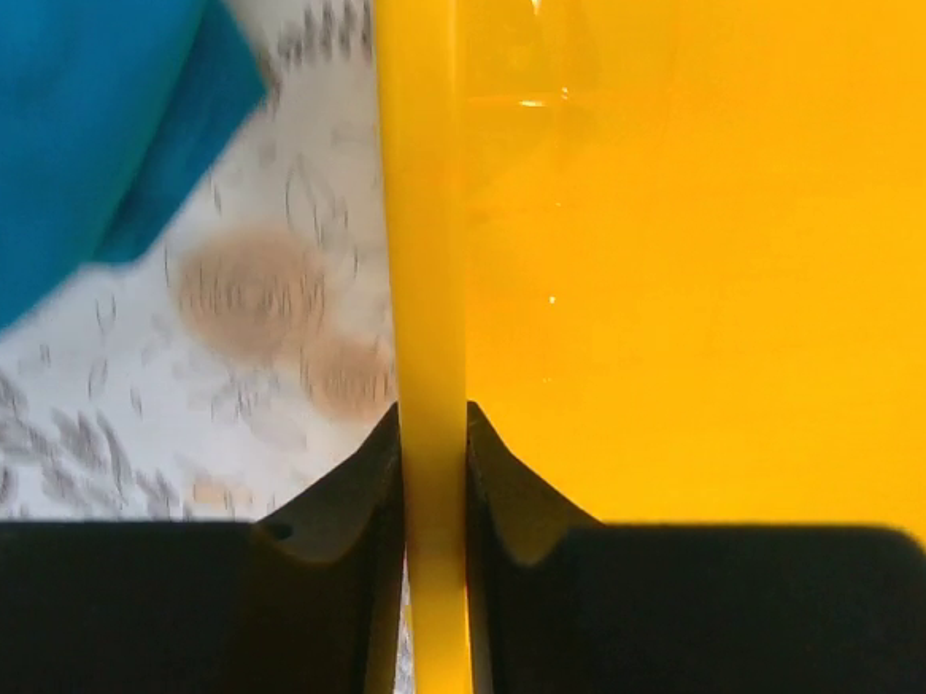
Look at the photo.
am i left of the blue cloth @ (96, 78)
Answer:
no
What is the remaining forward travel for the fingers to reach the blue cloth in cm? A rough figure will do.
Answer:
3 cm
